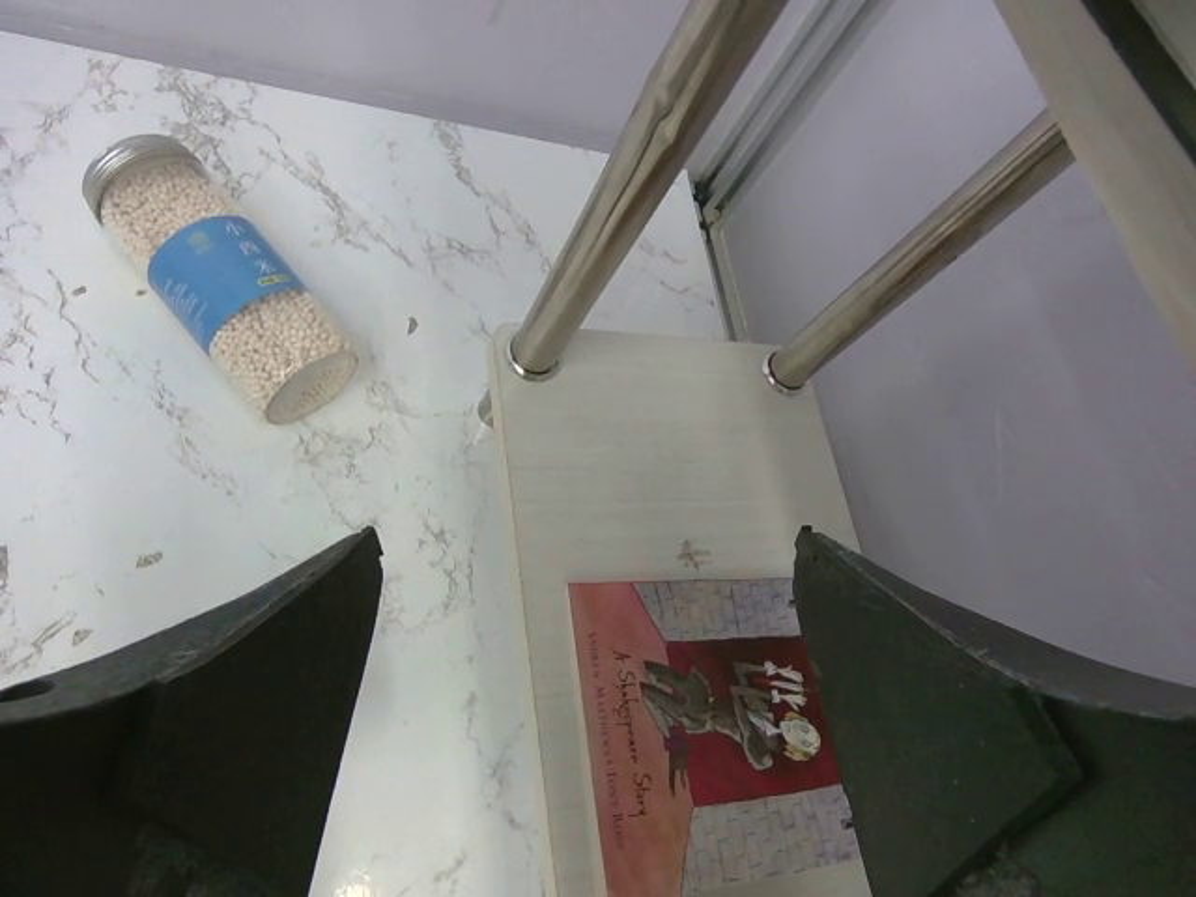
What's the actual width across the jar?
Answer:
The jar measures 2.1 in across.
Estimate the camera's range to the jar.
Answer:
The depth at the jar is 13.6 in.
